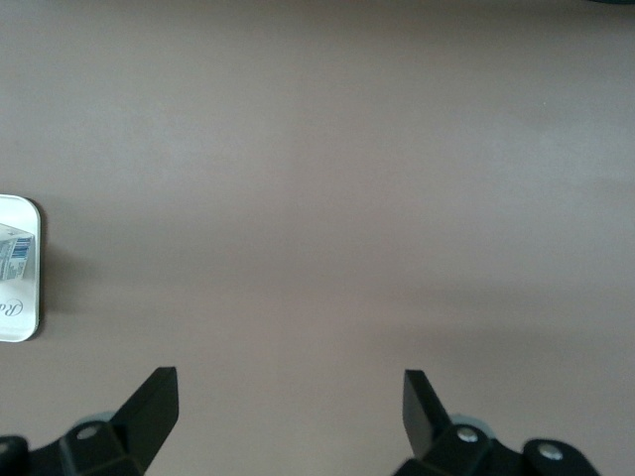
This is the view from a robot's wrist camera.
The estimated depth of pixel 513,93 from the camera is 21.2 in.
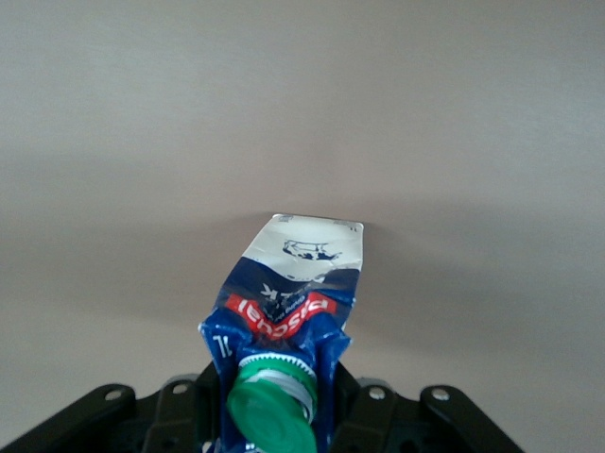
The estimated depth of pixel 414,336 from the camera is 13.3 in.
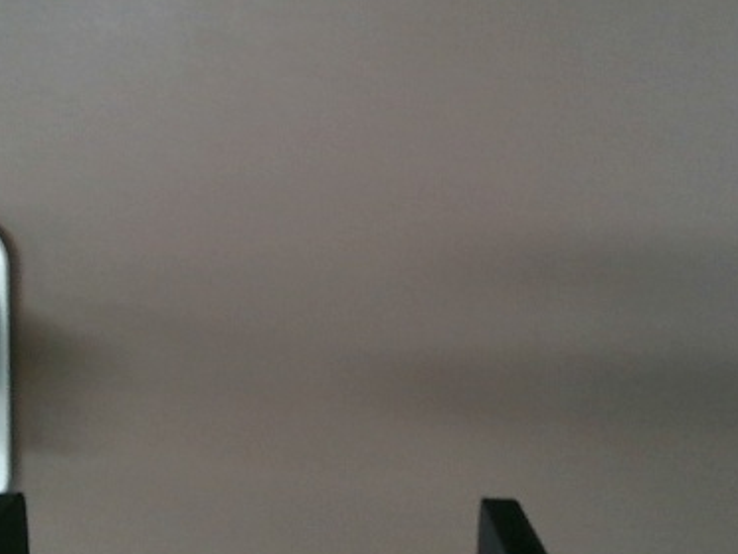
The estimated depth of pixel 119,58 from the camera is 18.8 in.
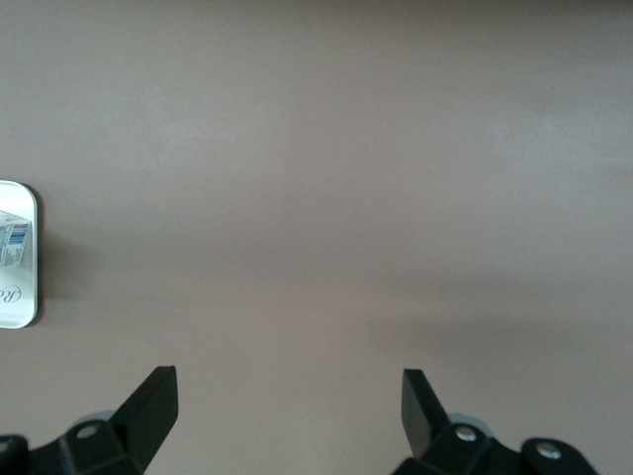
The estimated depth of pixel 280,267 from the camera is 22.3 in.
